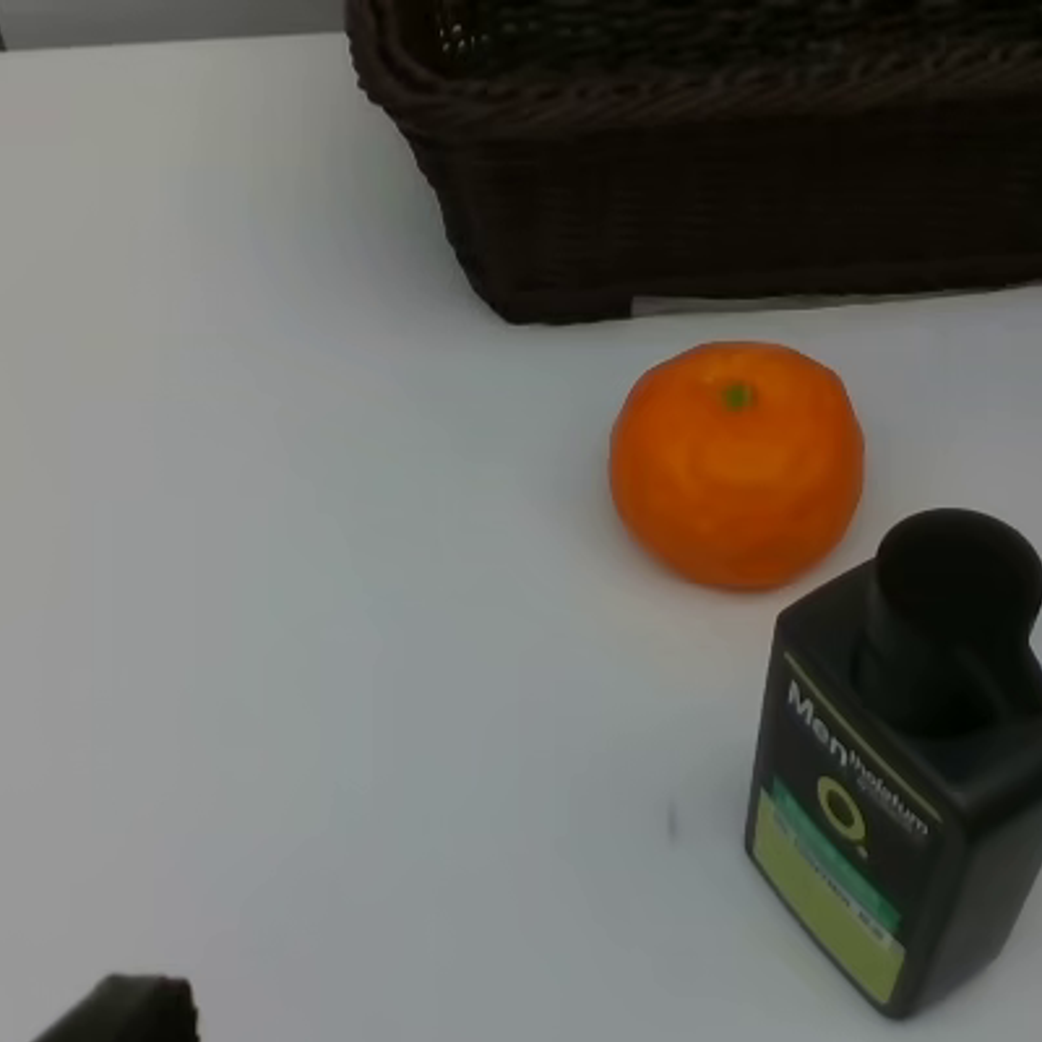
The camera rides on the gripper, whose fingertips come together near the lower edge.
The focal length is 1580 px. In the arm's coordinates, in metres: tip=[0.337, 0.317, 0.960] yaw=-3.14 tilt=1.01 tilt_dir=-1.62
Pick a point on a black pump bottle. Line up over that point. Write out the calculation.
Black pump bottle: at (918, 780)
Going straight down, the gripper lands: below the picture
Gap right in the picture ≈ 0.075 m
Gap up in the picture ≈ 0.109 m
Picture right, in the arm's axes = (cos(yaw), sin(yaw)) = (cos(-3.14), sin(-3.14)) = (-1.000, -0.002)
Picture up, in the arm's axes = (-sin(yaw), cos(yaw)) = (0.002, -1.000)
Move = gap right × picture right + gap up × picture up = 0.075 × (-1.000, -0.002) + 0.109 × (0.002, -1.000) = (-0.075, -0.109) m
New position = tip + move = (0.337, 0.317) + (-0.075, -0.109) = (0.262, 0.208) m
Length of the move = √((-0.075)² + (-0.109)²) = 0.132 m
Lined up before moving (within 0.02 m)? 0.132 ≥ 0.02, so no
